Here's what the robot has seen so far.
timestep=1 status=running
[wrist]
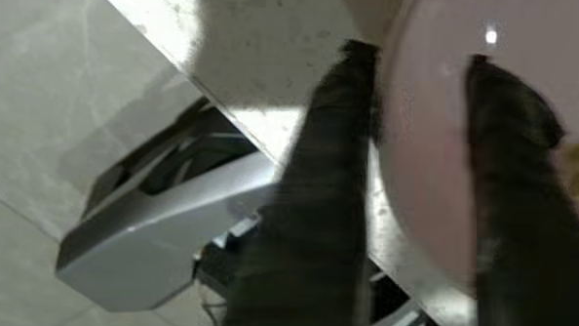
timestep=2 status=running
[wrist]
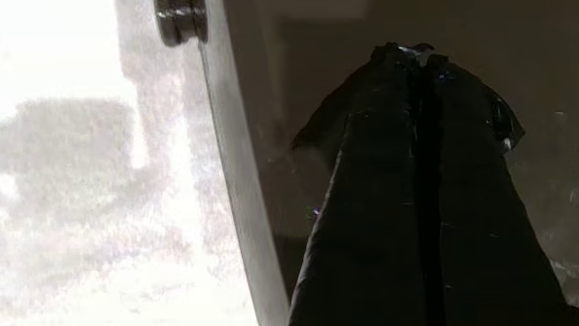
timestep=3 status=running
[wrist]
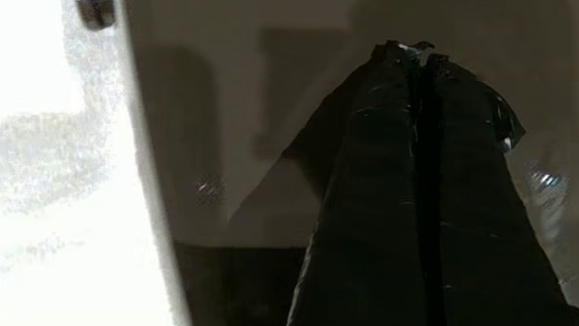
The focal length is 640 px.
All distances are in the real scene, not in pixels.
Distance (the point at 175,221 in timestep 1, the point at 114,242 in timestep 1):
115 millimeters.
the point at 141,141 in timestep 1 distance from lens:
1265 millimeters.
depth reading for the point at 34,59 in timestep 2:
367 millimeters.
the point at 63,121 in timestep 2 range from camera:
359 millimeters.
